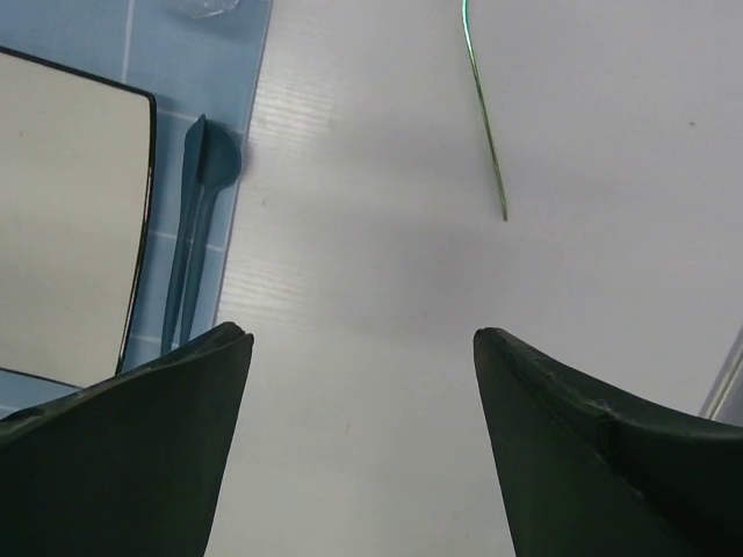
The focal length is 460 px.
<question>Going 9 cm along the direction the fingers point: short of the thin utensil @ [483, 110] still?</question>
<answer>yes</answer>
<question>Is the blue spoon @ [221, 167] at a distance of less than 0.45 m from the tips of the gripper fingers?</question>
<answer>yes</answer>
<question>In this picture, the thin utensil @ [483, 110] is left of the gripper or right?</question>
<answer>Right for the thin utensil @ [483, 110].</answer>
